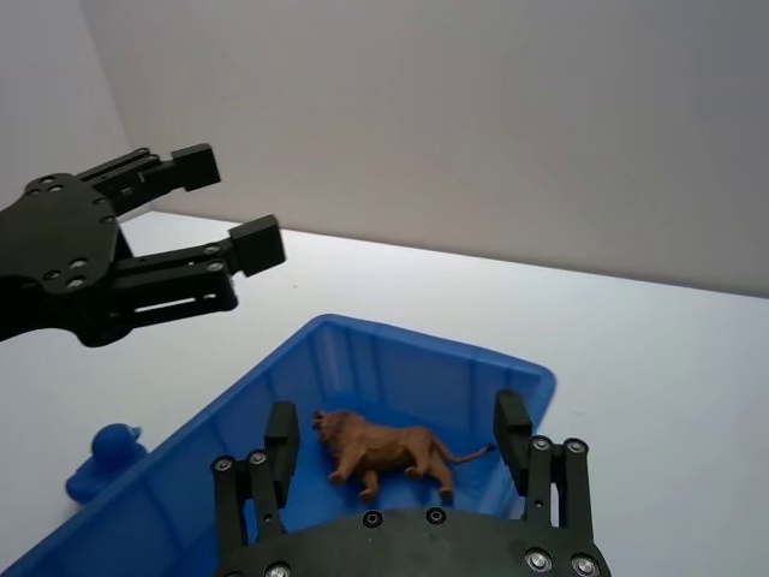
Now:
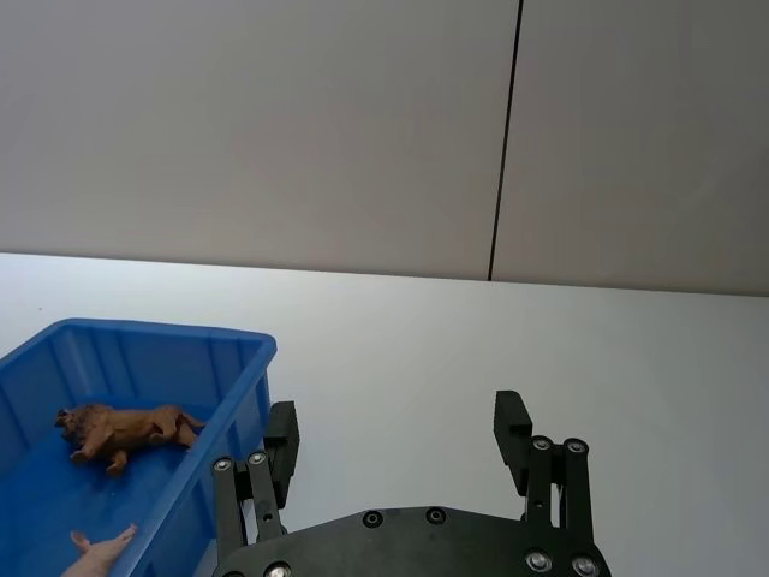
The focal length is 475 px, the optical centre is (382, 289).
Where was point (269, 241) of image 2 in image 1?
[520, 231]
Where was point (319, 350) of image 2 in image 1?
[586, 378]
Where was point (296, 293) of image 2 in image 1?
[550, 298]
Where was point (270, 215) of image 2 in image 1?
[525, 203]
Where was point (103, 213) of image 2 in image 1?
[352, 194]
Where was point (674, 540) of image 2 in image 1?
out of view
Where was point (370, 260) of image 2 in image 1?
[647, 263]
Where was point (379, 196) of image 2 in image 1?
[675, 184]
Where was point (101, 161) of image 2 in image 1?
[355, 142]
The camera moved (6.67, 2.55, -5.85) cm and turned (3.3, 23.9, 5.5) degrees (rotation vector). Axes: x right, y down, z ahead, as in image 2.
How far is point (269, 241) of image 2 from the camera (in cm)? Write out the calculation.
In image 1: (520, 231)
Lens distortion: small
Corrected for the turn = (520, 231) rotated by (-3.3, -23.9, -5.5) degrees = (313, 257)
Parallax in x = 313 - 269 = 44 px
Pixels from centre = 313 - 382 = -69 px
Depth = (focal length * move right - pixels from centre * move ahead) / parallax = (475 * 6.67 - (-69) * (-5.85)) / 44 = (3168.25 - 403.65) / 44 = 2764.6 / 44 = 62.8 cm
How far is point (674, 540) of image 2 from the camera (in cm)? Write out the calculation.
In image 1: out of view, so can't triangulate
Depth: about 28.2 cm
